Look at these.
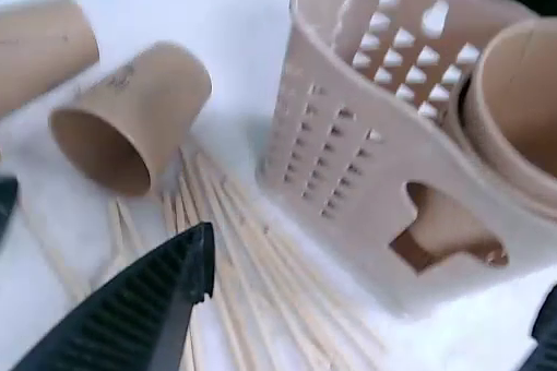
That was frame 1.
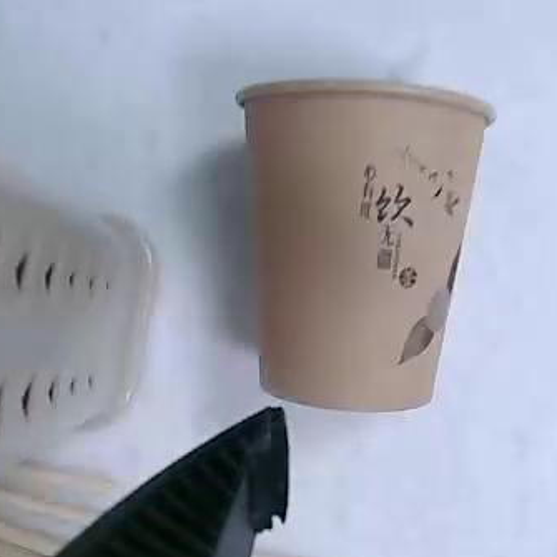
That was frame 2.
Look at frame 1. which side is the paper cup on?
left
